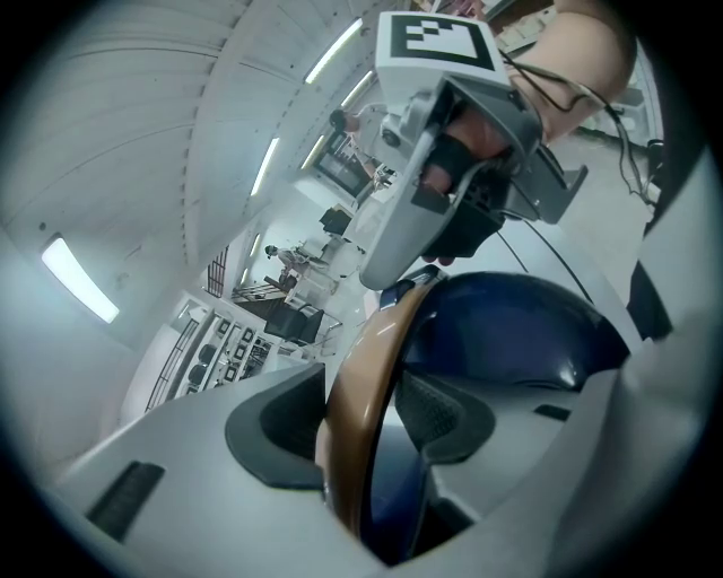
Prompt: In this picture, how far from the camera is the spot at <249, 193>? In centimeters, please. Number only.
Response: 329.7

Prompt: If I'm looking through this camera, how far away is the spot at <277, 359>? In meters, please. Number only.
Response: 2.038

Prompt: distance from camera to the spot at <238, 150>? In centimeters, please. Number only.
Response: 193.6

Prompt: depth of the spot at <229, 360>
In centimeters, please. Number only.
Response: 213.4

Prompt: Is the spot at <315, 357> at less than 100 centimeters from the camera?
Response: no

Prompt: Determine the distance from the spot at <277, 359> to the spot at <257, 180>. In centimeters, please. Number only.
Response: 308.8

